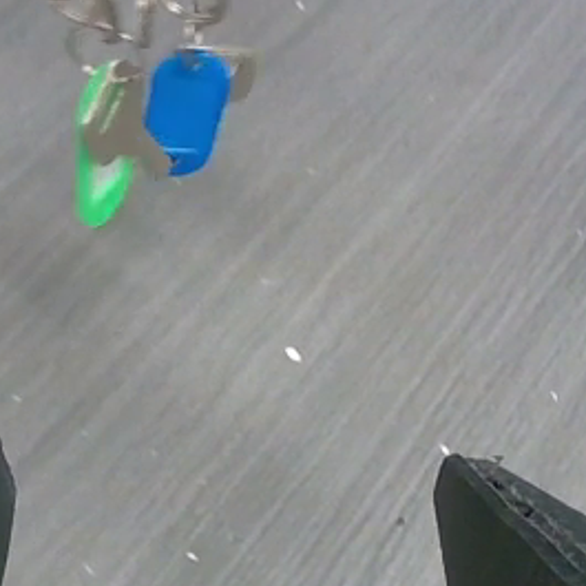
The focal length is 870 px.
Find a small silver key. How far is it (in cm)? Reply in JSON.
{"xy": [111, 133], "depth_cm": 22.6}
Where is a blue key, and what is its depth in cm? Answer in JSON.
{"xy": [191, 85], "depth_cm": 23.6}
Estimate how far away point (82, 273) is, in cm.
31.1
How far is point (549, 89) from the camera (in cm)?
38.1
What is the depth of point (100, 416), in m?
0.289
